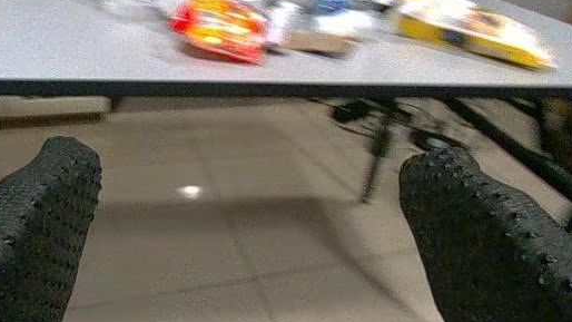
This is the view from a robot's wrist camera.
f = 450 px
[request] From the camera's own point of view, is the yellow packet at pixel (470, 28) toward its left or right?
[reply] right
[request] From the camera's view, would pushing the yellow packet at pixel (470, 28) on its left side make it slide toward the red wrapper?
[reply] no
